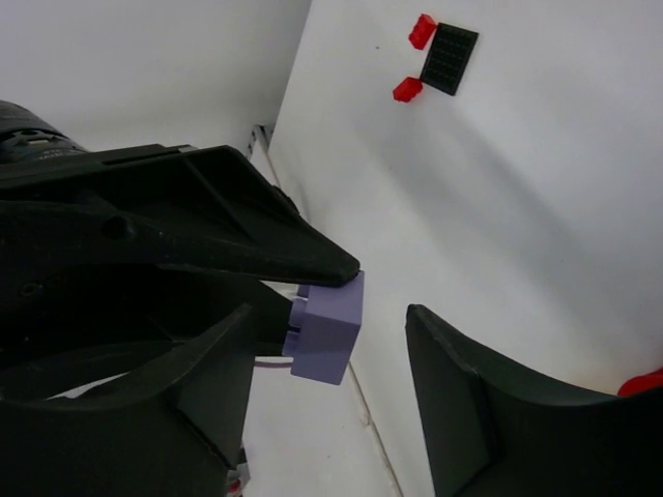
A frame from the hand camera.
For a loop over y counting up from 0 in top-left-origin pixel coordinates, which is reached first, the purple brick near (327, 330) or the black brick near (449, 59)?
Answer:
the black brick
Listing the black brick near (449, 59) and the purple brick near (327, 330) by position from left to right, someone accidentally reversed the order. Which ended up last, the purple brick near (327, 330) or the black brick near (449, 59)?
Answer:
the purple brick
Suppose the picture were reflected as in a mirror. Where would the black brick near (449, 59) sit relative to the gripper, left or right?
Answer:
left
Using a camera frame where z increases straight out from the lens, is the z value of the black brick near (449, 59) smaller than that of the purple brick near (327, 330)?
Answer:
no
